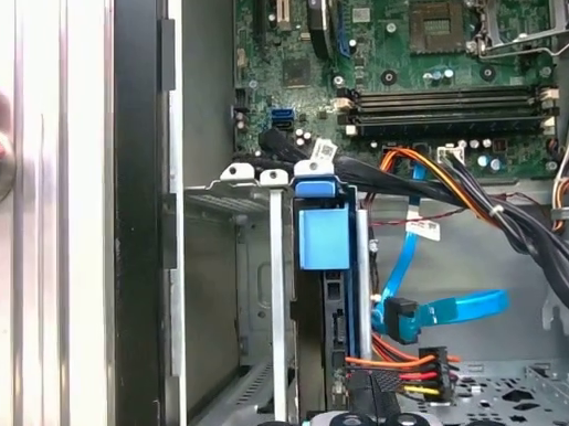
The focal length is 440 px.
Hey, how wide's the processor chip at x=438, y=31? 1.6 in
